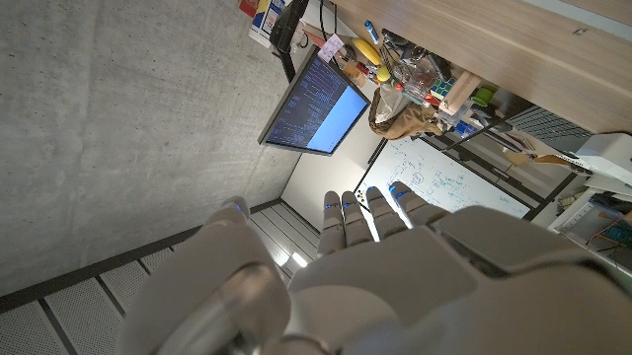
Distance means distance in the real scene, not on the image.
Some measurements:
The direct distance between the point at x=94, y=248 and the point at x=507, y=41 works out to 5.8 ft.
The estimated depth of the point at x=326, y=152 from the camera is 4.3 ft.
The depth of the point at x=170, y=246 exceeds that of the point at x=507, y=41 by 4.1 ft.
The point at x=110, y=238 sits 4.0 ft from the camera.
